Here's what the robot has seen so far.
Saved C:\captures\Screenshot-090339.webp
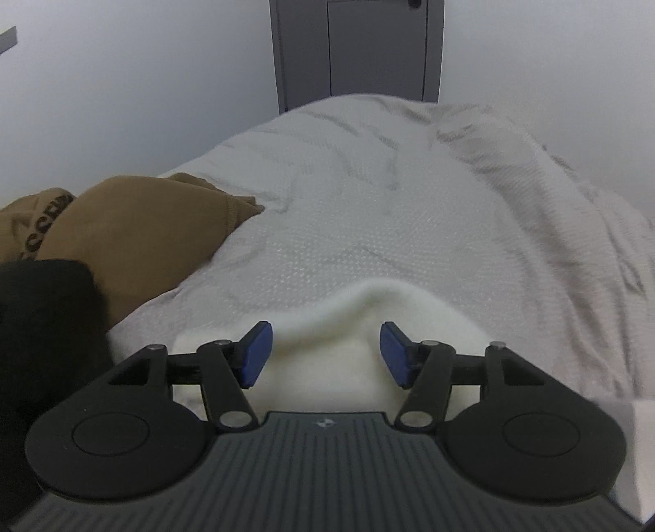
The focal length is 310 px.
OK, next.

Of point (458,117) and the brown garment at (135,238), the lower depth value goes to the brown garment at (135,238).
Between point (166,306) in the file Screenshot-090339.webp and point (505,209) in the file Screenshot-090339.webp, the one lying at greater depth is point (505,209) in the file Screenshot-090339.webp.
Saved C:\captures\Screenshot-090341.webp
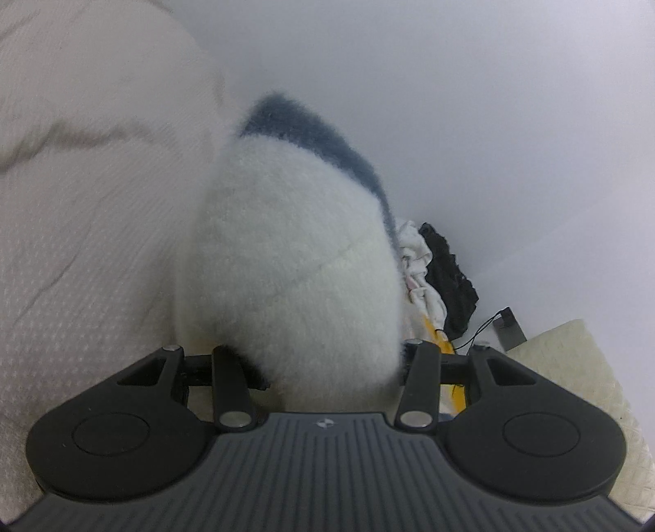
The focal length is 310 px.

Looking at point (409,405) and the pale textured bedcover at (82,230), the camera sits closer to point (409,405).
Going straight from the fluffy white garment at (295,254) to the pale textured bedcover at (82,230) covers 4.5 inches.
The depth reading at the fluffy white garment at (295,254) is 3.5 inches.
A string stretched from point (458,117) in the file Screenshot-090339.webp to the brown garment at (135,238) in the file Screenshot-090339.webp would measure 23.9 inches.
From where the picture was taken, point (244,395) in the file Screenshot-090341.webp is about 2.7 inches away.
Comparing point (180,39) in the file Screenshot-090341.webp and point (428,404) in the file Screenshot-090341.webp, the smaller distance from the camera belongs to point (428,404) in the file Screenshot-090341.webp.
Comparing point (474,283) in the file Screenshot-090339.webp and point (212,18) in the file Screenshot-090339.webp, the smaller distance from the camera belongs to point (474,283) in the file Screenshot-090339.webp.
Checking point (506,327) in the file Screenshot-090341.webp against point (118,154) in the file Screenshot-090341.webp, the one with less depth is point (118,154) in the file Screenshot-090341.webp.
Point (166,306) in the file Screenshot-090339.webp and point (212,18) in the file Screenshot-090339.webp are 62.7 inches apart.
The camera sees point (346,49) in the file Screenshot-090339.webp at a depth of 48.5 inches.
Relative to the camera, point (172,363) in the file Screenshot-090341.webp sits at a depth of 3.2 inches.
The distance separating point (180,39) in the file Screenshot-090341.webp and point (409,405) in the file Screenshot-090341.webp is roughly 18.3 inches.
